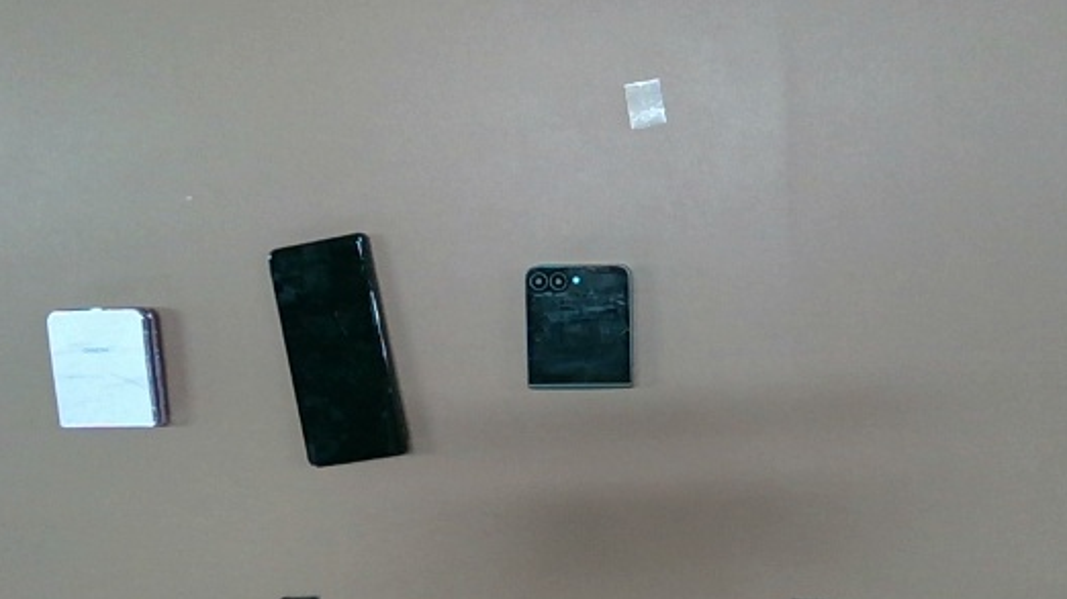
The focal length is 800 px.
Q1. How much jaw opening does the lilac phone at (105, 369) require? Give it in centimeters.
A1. I'd say 8.2 centimetres.

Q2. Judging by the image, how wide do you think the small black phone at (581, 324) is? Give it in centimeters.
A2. 7.2 centimetres wide.

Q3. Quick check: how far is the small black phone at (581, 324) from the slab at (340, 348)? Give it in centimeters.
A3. About 17.1 centimetres apart.

